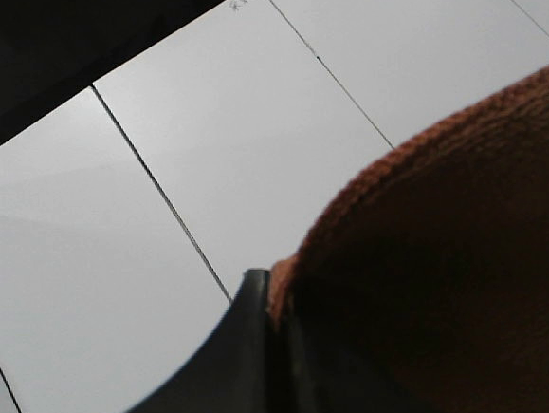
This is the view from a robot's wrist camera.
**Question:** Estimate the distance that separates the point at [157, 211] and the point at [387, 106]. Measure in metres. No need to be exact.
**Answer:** 0.45

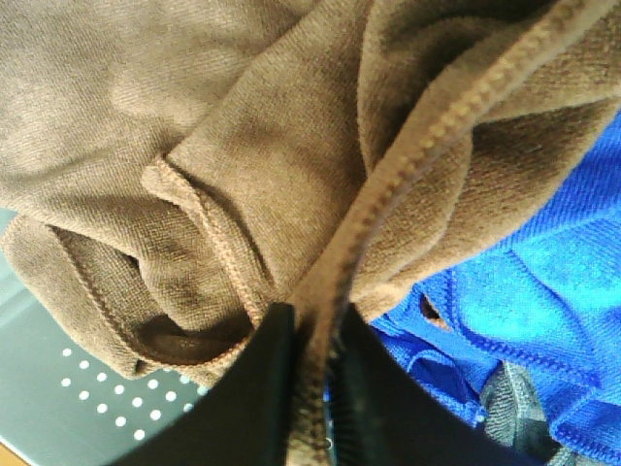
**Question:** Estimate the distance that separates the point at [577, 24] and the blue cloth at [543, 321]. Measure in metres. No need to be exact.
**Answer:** 0.11

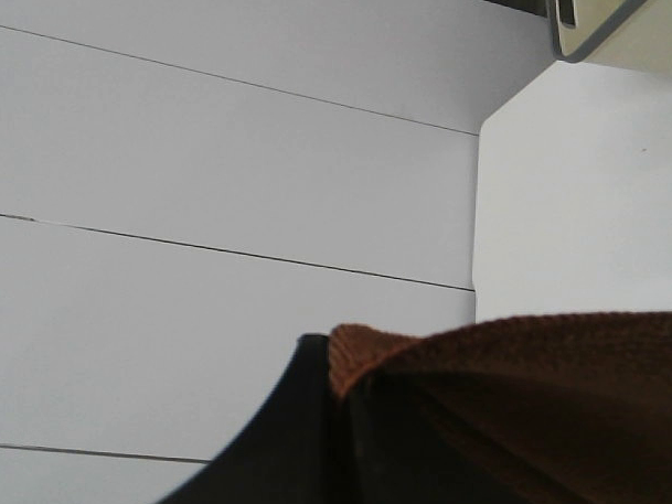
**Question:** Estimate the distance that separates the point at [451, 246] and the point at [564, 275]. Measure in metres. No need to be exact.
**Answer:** 0.32

